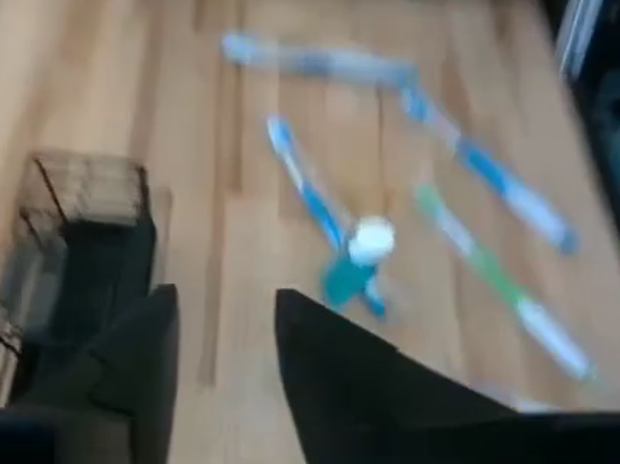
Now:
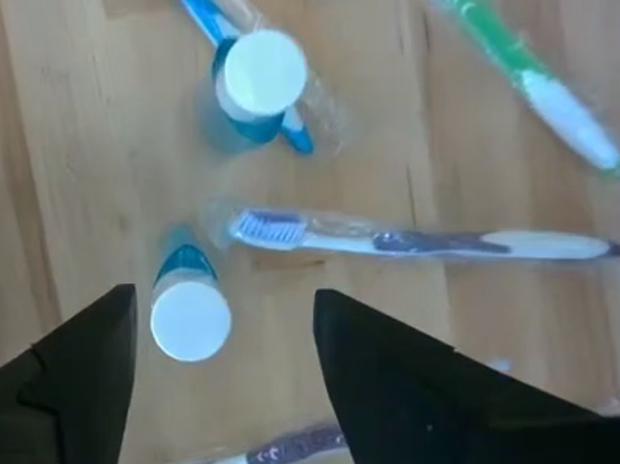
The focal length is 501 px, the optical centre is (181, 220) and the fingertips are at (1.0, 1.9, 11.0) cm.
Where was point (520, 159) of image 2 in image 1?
[520, 358]
